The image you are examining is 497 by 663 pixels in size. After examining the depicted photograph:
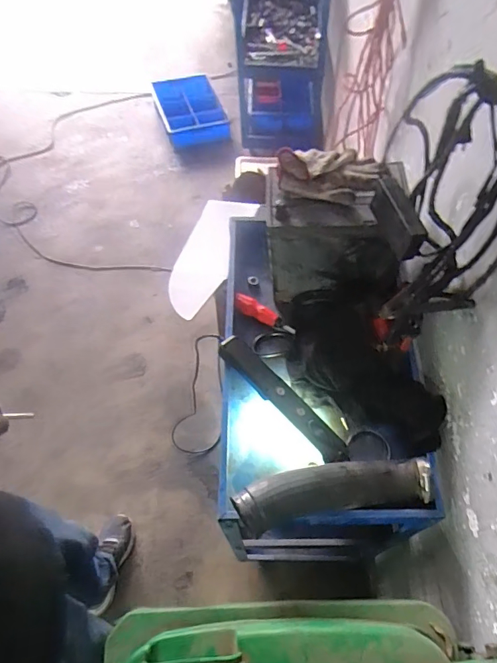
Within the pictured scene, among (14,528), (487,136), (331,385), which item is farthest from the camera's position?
(331,385)

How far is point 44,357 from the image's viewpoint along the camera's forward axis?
5.731ft

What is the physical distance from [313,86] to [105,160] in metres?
1.11

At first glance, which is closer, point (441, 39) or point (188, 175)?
point (441, 39)

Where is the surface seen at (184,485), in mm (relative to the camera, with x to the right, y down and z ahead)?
(-209, 521, 1400)

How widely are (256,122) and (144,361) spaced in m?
1.48

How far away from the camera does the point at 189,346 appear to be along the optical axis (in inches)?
67.78

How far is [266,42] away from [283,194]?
169.1cm

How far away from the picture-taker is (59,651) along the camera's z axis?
441 millimetres

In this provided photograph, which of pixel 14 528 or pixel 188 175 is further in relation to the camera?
pixel 188 175

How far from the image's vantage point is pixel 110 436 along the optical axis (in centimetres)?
151.4

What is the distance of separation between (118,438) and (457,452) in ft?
3.83

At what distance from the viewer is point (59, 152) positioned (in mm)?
2505

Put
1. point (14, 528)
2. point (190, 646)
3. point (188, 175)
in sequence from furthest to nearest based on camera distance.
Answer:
point (188, 175)
point (190, 646)
point (14, 528)

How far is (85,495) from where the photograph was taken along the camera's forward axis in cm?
137.9

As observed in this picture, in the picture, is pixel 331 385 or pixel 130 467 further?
pixel 130 467

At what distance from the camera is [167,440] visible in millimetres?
1494

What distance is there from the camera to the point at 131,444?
4.899 feet

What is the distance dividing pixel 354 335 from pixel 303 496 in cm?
35.6

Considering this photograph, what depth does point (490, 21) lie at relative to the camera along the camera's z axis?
2.328ft

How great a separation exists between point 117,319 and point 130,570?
38.33 inches

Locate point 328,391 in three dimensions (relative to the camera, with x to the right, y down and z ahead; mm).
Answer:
(151, 121, 802)

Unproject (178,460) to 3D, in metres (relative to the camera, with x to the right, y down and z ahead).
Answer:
(-0.235, 0.454, 1.455)
